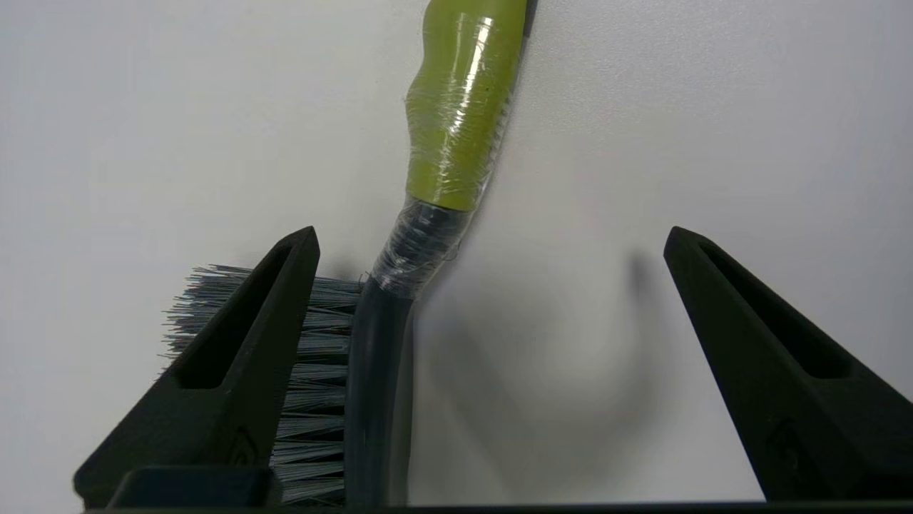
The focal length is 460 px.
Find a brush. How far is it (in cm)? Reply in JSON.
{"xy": [353, 366], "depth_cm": 13.7}
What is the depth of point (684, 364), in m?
0.17
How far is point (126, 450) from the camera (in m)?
0.06
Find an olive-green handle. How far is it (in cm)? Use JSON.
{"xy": [458, 95], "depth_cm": 12.1}
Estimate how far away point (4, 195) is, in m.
0.19
